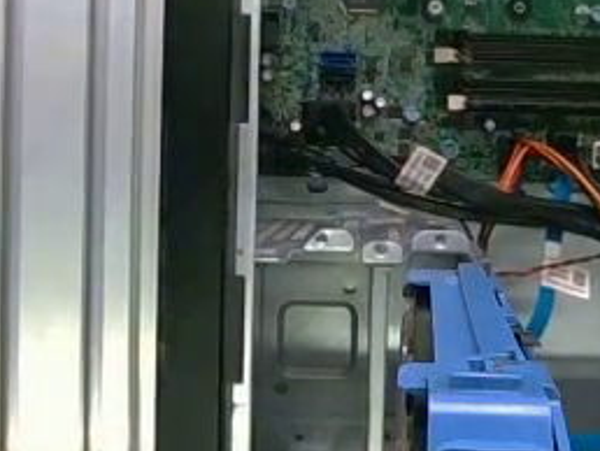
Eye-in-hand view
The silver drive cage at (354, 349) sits 444 mm from the camera.
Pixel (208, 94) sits 268 mm from the camera.
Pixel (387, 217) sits 419 mm from the camera.
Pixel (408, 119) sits 417 mm from the camera.
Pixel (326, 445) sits 448 mm from the camera.
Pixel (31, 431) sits 467 mm from the camera.
